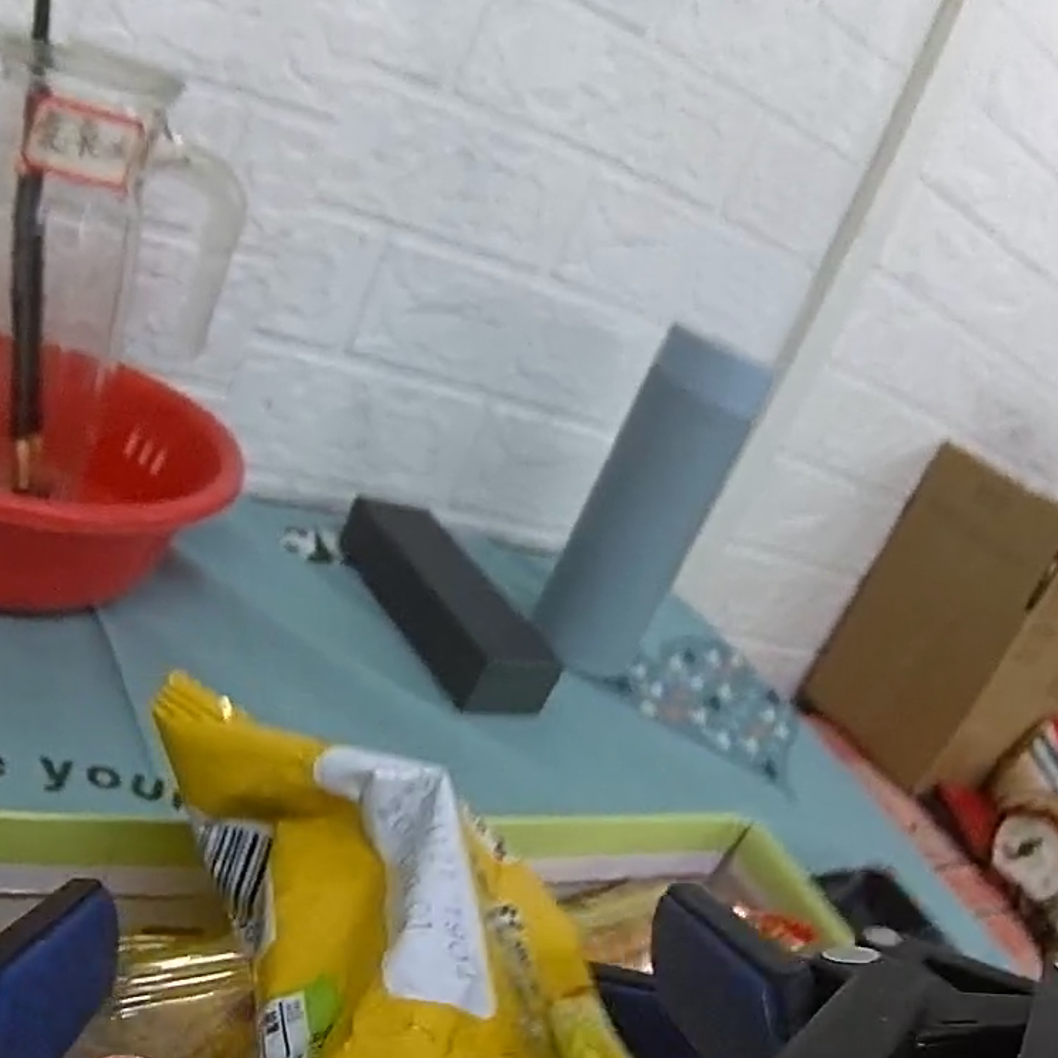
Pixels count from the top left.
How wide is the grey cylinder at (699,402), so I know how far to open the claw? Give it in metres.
around 0.060 m
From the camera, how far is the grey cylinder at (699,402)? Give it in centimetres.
around 48.8 cm
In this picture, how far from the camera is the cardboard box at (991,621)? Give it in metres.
around 0.729 m
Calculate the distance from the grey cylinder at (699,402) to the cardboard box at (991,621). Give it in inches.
around 16.1 in
